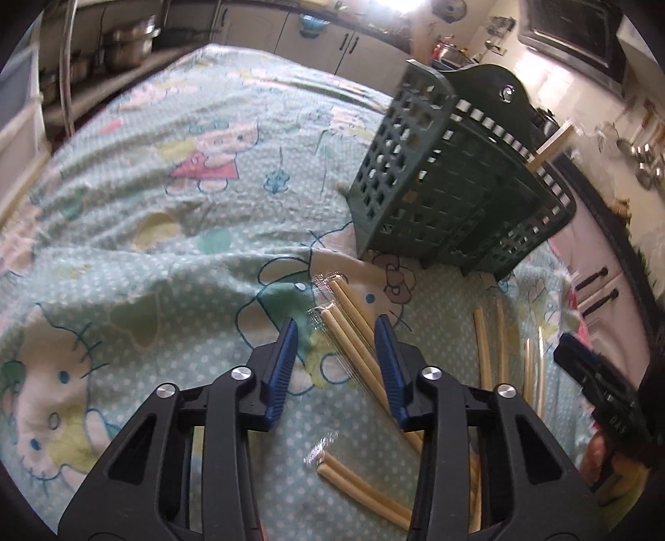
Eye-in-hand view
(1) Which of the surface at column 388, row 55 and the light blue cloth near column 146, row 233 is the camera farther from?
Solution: The surface at column 388, row 55.
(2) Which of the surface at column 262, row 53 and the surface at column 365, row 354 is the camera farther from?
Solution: The surface at column 262, row 53.
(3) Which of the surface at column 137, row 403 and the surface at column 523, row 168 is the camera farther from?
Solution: The surface at column 523, row 168.
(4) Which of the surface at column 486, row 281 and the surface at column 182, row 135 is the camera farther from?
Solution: The surface at column 486, row 281.
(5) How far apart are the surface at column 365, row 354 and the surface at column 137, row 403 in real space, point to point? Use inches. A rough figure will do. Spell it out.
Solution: Five inches.
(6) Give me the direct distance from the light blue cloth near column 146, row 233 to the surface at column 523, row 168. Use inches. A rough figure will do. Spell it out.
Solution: Ten inches.
